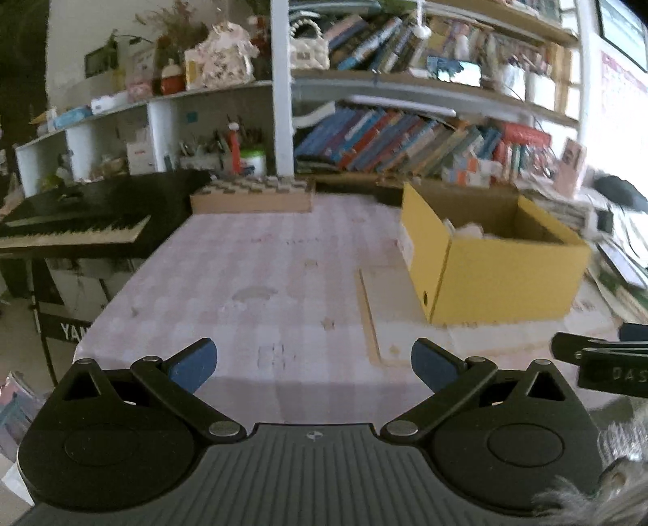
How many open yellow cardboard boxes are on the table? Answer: There is one open yellow cardboard box on the table.
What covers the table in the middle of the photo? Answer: The table is covered with a pale checked tablecloth.
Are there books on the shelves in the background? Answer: Yes, there are.
depth of the keyboard seen at (x=77, y=231)
Round it. Answer: approx. 60 centimeters
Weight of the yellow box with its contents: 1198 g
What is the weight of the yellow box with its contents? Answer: The yellow box with its contents weighs 1198 g.
